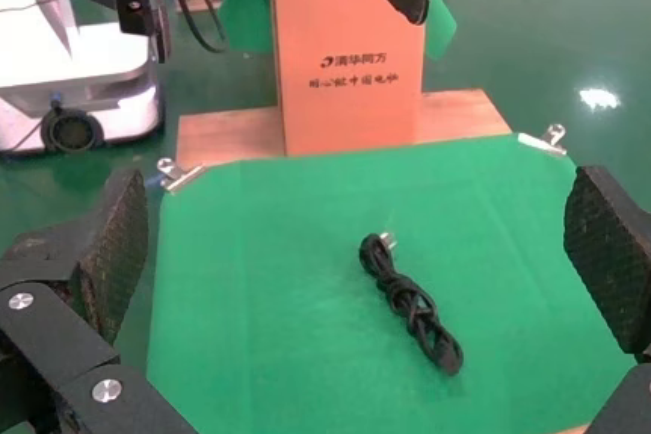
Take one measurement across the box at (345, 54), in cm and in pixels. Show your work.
Real span ≈ 41.5 cm
Edge pixels: (277, 59), (423, 49)
Span in pixels = √((423 - 277)² + (59 - 49)²) = 146 px
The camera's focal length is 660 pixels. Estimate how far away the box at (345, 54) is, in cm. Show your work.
Distance = focal length × real span / span in pixels = 660 × 41.5 / 146 = 187.6 cm
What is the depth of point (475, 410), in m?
0.629
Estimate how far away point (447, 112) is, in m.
2.225
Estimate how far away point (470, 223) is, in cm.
85.5
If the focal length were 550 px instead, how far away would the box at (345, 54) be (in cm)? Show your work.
Distance = focal length × real span / span in pixels = 550 × 41.5 / 146 = 156.3 cm
